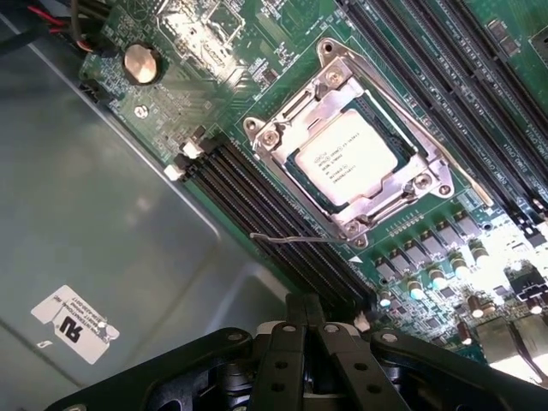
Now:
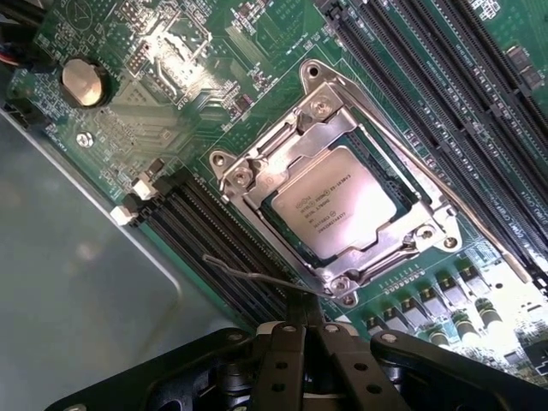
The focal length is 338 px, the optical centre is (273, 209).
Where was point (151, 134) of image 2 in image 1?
[196, 105]
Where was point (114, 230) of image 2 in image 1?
[165, 186]
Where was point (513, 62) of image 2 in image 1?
[493, 33]
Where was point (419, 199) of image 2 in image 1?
[416, 153]
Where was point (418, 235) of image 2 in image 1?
[416, 183]
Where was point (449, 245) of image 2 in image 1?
[443, 192]
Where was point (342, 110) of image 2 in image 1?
[351, 79]
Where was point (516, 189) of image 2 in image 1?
[499, 142]
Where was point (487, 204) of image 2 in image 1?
[475, 155]
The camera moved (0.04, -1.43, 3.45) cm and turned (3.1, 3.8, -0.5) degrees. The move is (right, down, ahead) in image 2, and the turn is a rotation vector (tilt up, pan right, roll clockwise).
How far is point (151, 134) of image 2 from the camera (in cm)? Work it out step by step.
In image 1: (196, 105)
Lens distortion: small
Corrected for the turn = (196, 105) rotated by (-3.1, -3.8, 0.5) degrees = (174, 122)
Disparity in x = 174 - 151 = 23 px
Pixels from centre = 174 - 273 = -99 px
Depth = (focal length * move right - pixels from centre * move ahead) / disparity = (338 * 0.04 - (-99) * 3.45) / 23 = (13.52 - (-341.55)) / 23 = 355.07 / 23 = 15.4 cm
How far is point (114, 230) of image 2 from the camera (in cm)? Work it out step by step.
In image 1: (165, 186)
Lens distortion: small
Corrected for the turn = (165, 186) rotated by (-3.1, -3.8, 0.5) degrees = (140, 203)
Disparity in y = 203 - 230 = -27 px
Pixels from centre = 203 - 209 = -6 px
Depth = (focal length * move down - pixels from centre * move ahead) / disparity = (338 * (-1.43) - (-6) * 3.45) / (-27) = (-483.34 - (-20.7)) / (-27) = -462.64 / (-27) = 17.1 cm
